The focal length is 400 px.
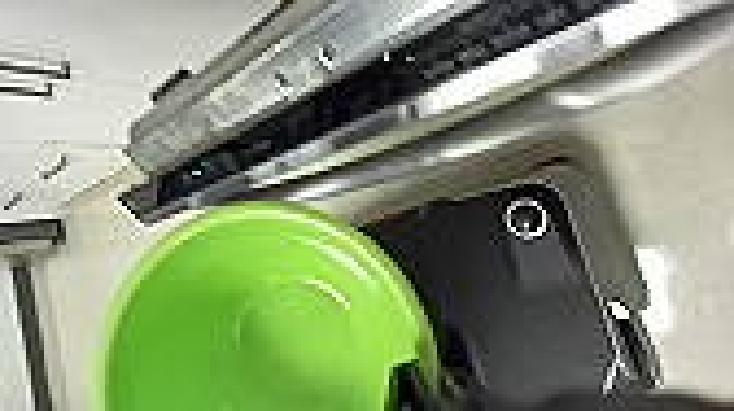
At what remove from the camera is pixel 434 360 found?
0.188 meters

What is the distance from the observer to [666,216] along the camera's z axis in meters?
0.685

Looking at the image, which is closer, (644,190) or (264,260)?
(264,260)

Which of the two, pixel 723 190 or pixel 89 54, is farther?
pixel 89 54

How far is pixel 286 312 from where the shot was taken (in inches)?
8.30

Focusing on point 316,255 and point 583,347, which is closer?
point 316,255

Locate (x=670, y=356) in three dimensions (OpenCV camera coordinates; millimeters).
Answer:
(539, 268, 697)

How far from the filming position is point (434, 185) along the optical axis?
0.930 m

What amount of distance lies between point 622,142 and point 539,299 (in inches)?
14.68

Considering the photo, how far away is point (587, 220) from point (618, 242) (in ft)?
0.795

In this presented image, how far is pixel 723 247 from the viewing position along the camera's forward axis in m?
0.647

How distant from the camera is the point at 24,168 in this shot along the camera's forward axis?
1439 mm

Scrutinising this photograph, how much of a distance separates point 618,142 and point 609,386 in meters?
0.438

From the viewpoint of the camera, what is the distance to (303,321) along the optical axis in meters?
0.209

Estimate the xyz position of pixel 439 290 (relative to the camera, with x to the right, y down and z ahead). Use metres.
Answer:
(0.115, 0.134, 0.621)

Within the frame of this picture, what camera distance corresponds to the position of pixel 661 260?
2.273ft

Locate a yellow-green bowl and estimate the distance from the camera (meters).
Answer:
(264,312), 0.213 meters
